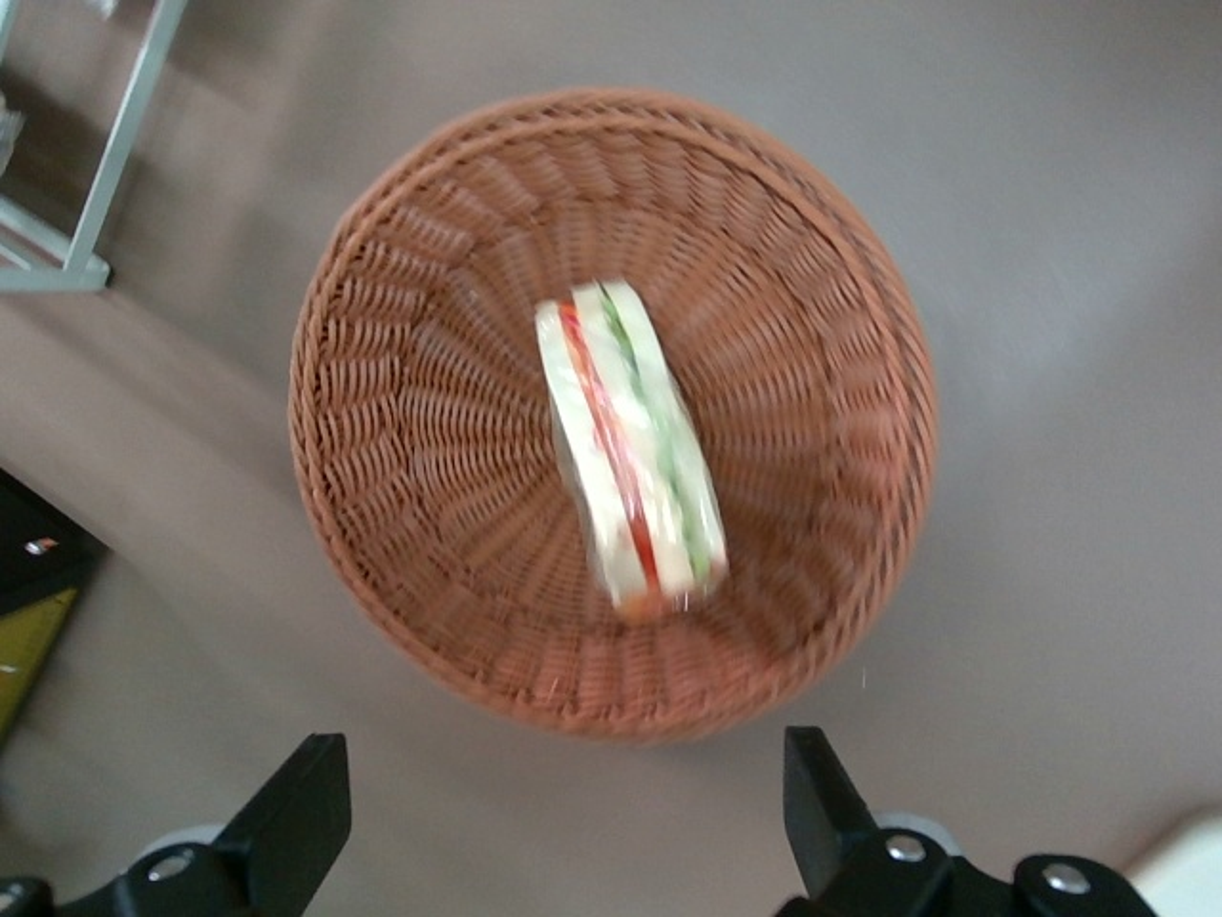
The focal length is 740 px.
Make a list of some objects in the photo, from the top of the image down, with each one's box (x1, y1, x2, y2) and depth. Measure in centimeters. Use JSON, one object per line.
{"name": "white object", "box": [0, 0, 187, 292], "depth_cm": 40.8}
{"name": "brown wicker basket", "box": [290, 90, 936, 741], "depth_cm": 39.7}
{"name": "wrapped sandwich", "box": [537, 281, 726, 621], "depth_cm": 28.7}
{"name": "black and yellow box", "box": [0, 470, 101, 743], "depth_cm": 42.0}

